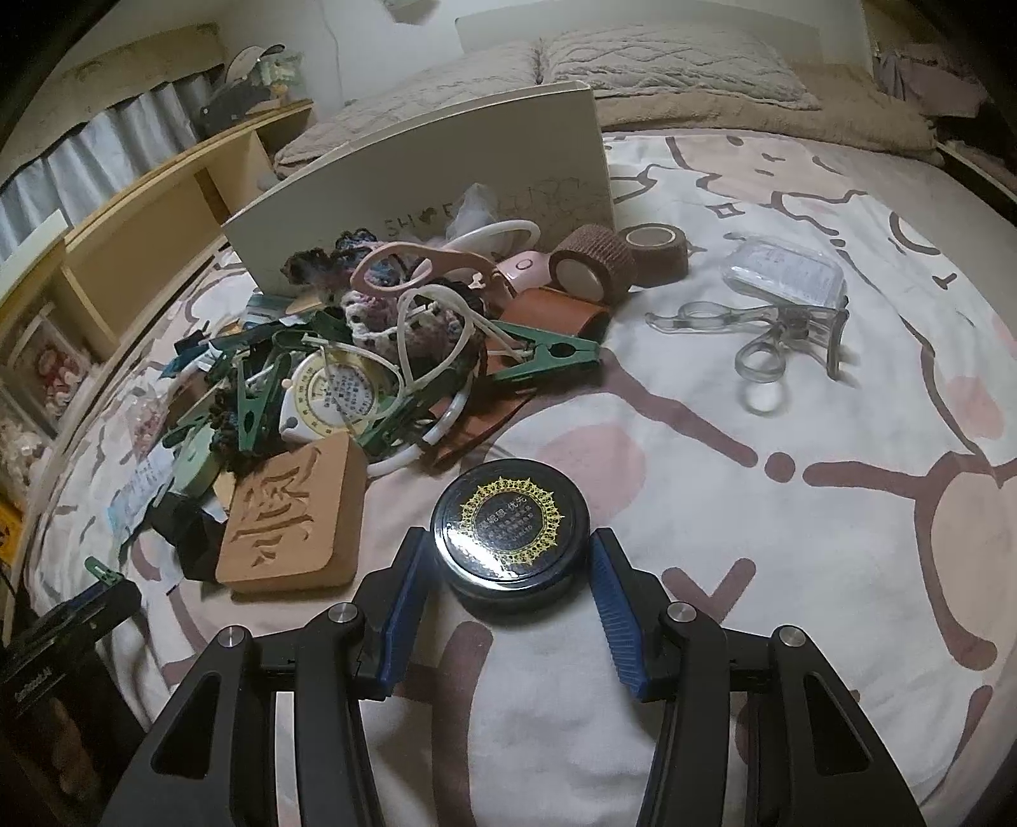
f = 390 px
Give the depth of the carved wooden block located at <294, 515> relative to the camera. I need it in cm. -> 13.2 cm
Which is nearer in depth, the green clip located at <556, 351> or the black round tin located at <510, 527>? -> the black round tin
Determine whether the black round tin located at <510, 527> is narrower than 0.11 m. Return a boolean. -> true
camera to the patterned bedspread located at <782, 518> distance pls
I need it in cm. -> 10.2 cm
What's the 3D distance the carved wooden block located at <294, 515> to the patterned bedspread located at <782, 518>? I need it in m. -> 0.172 m
